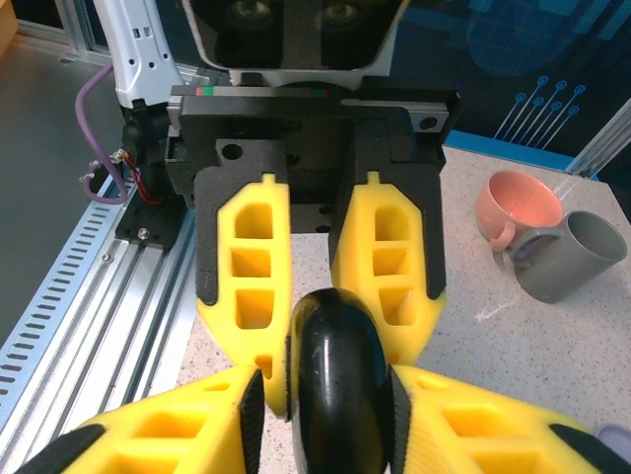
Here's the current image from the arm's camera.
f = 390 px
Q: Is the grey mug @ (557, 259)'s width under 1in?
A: No
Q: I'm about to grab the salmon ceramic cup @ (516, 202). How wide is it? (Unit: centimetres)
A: 12.2cm
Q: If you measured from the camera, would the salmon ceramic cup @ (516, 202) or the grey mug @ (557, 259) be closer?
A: The grey mug
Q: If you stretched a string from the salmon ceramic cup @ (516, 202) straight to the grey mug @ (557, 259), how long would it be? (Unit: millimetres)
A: 143mm
